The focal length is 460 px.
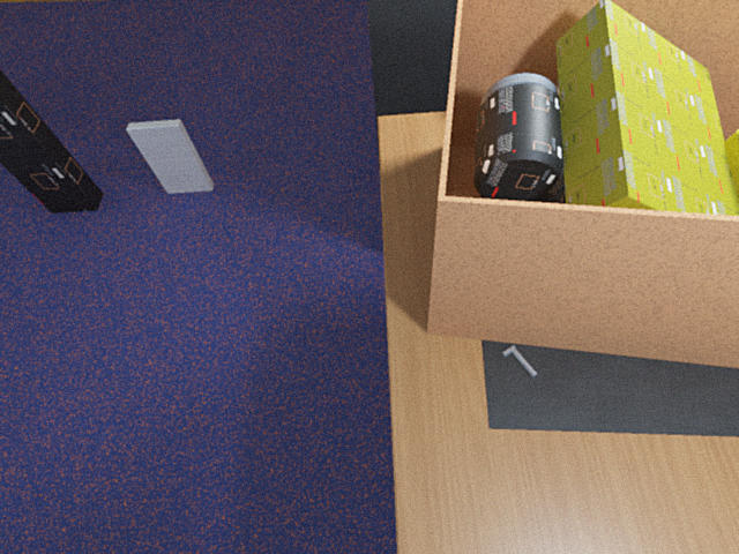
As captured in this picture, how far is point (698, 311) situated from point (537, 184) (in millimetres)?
171

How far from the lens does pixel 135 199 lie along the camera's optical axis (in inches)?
73.55

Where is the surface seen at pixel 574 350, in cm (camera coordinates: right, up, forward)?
(21.6, -7.7, 48.0)

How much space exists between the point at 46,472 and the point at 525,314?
58.64 inches

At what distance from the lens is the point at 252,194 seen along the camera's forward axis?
1834 mm

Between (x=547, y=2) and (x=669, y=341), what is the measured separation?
0.36 metres

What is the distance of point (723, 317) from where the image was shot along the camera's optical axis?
0.39m

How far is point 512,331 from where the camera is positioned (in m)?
0.47

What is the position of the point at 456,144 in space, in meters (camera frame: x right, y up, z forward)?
(0.124, 0.188, 0.648)

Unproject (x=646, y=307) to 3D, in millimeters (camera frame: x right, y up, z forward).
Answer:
(237, -26, 391)

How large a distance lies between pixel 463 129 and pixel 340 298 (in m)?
0.99

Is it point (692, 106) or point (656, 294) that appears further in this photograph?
point (692, 106)

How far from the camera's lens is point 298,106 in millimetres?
2107

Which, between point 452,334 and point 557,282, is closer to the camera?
point 557,282

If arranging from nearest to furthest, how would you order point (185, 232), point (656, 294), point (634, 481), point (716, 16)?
point (656, 294) → point (634, 481) → point (716, 16) → point (185, 232)

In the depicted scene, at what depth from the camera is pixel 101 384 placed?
144.5 centimetres

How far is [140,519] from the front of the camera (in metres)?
1.23

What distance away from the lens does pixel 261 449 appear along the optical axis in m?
1.30

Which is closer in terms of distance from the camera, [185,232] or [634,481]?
[634,481]

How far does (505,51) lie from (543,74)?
56mm

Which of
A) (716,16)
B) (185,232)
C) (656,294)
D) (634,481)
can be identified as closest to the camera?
(656,294)

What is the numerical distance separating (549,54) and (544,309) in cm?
30.3

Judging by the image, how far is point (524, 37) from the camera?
1.659 feet
